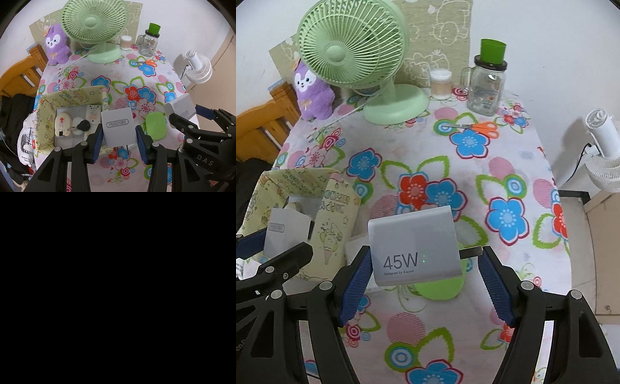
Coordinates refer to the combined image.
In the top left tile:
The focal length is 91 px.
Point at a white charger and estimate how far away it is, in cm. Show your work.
Pixel: (118, 127)
Opposite edges: (103, 130), (134, 124)
Span in pixels = sqrt((134 - 103)^2 + (130 - 124)^2) = 32 px
Actual span: about 3.7 cm
Distance from the camera = focal length * actual span / span in pixels = 91 * 3.7 / 32 = 10.5 cm
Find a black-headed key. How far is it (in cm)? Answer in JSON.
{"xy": [82, 126], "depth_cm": 22.5}
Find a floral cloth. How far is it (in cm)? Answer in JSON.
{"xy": [118, 74], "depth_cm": 35.4}
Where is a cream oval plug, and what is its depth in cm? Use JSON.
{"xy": [62, 125], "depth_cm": 23.4}
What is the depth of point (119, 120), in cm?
10.5
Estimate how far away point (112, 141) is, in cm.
9.9
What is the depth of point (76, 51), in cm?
41.7
